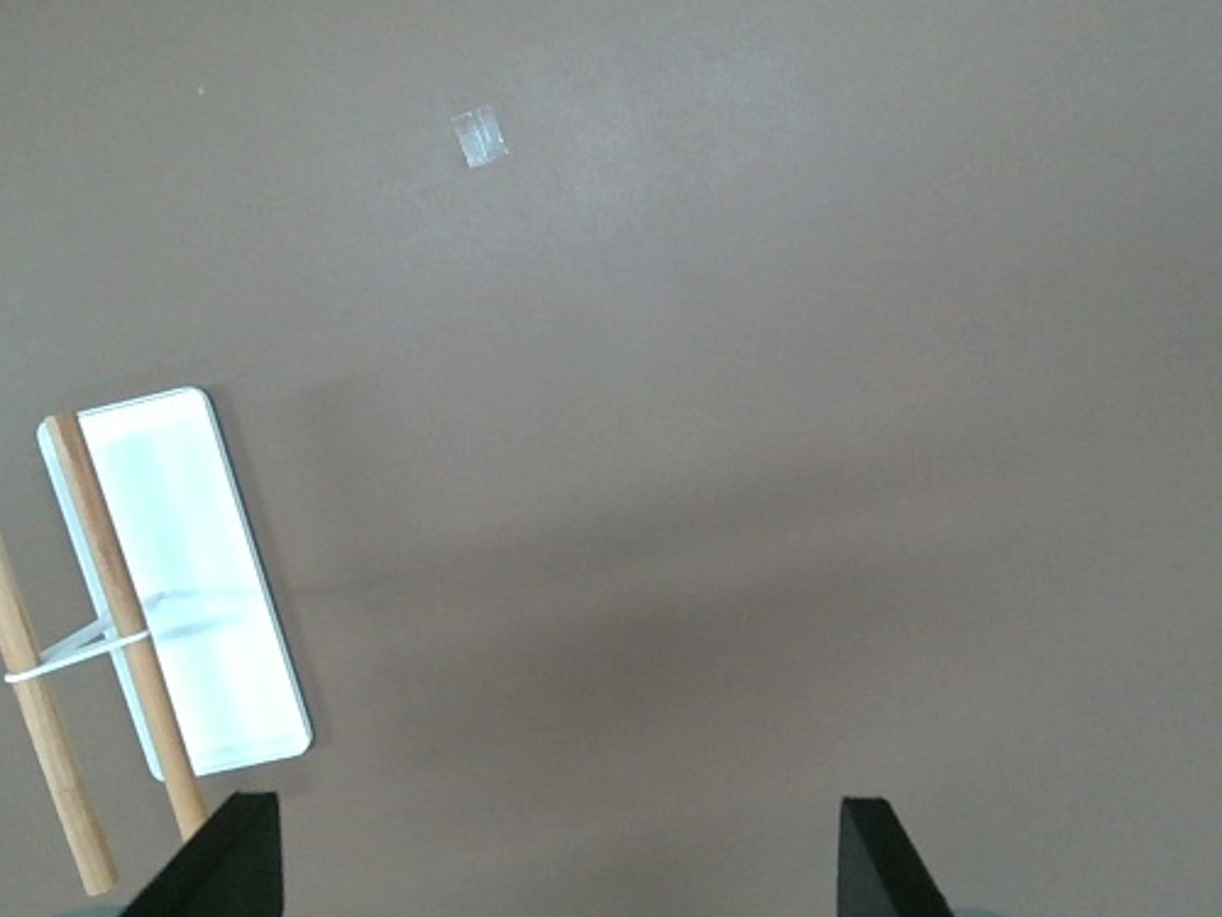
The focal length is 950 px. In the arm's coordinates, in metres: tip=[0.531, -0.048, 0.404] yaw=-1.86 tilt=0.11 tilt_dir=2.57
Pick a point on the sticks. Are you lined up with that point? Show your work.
Sticks: pixel (18, 659)
Where the gripper would land: (627, 427)
Error right in the picture ≈ -0.294 m
Error up in the picture ≈ -0.085 m
Picture right, in the arm's axes = (cos(yaw), sin(yaw)) = (cos(-1.86), sin(-1.86)) = (-0.285, -0.958)
Picture up, in the arm's axes = (-sin(yaw), cos(yaw)) = (0.958, -0.285)
Move = error right · picture right + error up · picture up = -0.294 · (-0.285, -0.958) + (-0.085) · (0.958, -0.285) = (0.002, 0.306) m
Goal = tip + move = (0.531, -0.048) + (0.002, 0.306) = (0.533, 0.258) m
Distance to move = √(0.002² + 0.306²) = 0.306 m
Lined up (within 0.02 m)? 0.306 ≥ 0.02, so no
